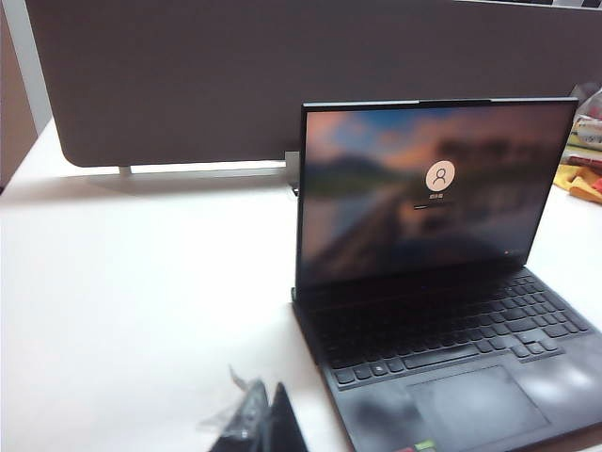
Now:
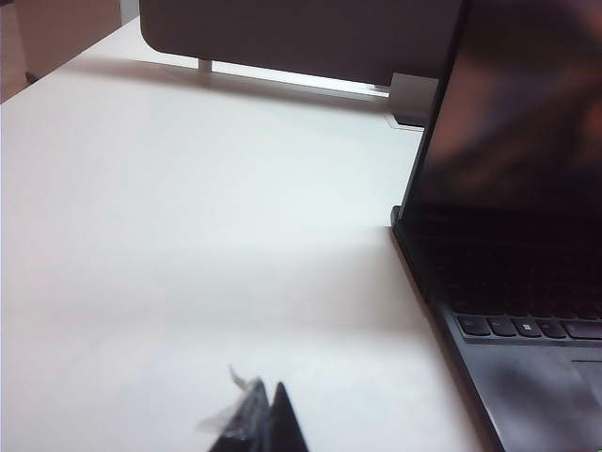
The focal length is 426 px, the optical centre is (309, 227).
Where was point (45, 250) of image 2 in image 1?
[40, 392]
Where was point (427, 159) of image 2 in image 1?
[302, 258]
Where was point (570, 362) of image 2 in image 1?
[405, 387]
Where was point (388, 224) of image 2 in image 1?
[290, 301]
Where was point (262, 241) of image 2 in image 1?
[198, 341]
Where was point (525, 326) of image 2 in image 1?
[377, 368]
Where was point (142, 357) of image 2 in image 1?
out of view
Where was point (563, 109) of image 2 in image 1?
[384, 212]
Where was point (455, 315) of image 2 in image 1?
[333, 372]
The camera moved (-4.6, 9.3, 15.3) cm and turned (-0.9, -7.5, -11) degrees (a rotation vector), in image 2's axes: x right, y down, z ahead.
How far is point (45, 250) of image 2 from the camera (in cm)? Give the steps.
Match in image 1: (40, 392)
Lens distortion: small
Without the rotation = (40, 392) rotated by (0.9, 7.5, 11) degrees = (90, 328)
Shift in y = 328 − 250 = 78 px
Pixels from centre = 328 − 227 = 101 px
Depth = (focal length × move down − pixels from centre × move ahead) ÷ shift = (426 × 9.3 − 101 × 15.3) ÷ 78 = (3961.8 − 1545.3) ÷ 78 = 2416.5 ÷ 78 = 31.0 cm
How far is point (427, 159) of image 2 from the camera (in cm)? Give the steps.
Match in image 1: (302, 258)
Lens distortion: small
Without the rotation = (302, 258) rotated by (0.9, 7.5, 11) degrees = (352, 255)
Shift in y = 255 − 159 = 96 px
Pixels from centre = 255 − 227 = 28 px
Depth = (focal length × move down − pixels from centre × move ahead) ÷ shift = (426 × 9.3 − 28 × 15.3) ÷ 96 = (3961.8 − 428.4) ÷ 96 = 3533.4 ÷ 96 = 36.8 cm
